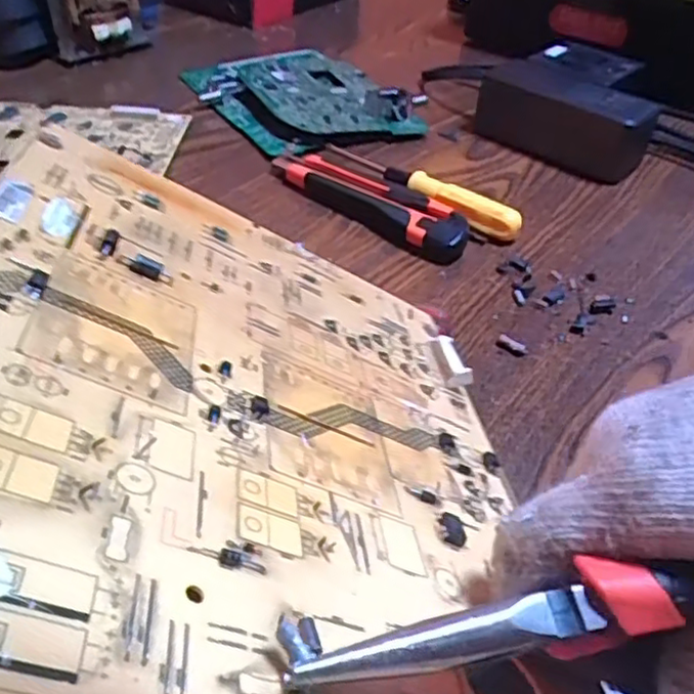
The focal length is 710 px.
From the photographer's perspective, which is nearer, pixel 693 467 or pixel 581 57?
pixel 693 467

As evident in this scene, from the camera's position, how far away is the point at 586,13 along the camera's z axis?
2.113ft

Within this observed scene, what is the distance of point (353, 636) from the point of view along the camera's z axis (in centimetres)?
15.5

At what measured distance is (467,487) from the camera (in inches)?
9.44

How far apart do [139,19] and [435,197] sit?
39.4cm

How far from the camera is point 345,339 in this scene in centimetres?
27.9

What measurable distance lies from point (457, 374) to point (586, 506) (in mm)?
136

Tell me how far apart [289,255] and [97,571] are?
0.202 m

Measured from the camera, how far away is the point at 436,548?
201 mm

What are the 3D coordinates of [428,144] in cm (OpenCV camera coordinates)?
(6.4, -16.0, 56.1)

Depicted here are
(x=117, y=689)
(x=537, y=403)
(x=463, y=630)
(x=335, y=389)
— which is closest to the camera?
(x=117, y=689)

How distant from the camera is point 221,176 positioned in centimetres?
51.4

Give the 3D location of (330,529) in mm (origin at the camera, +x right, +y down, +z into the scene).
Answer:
(-4, 46, 180)

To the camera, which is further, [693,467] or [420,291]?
[420,291]

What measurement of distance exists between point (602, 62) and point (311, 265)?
0.395 metres

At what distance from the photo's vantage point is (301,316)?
27.2cm

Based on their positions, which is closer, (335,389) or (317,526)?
(317,526)

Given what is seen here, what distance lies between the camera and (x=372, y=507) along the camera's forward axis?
0.199 metres

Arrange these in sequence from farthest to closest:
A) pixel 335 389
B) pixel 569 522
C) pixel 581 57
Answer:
pixel 581 57 > pixel 335 389 > pixel 569 522

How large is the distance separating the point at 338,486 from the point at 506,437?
15.4 centimetres

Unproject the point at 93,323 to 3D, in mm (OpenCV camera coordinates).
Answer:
(-69, -6, 194)

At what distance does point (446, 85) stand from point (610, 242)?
0.812ft

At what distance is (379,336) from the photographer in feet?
0.989
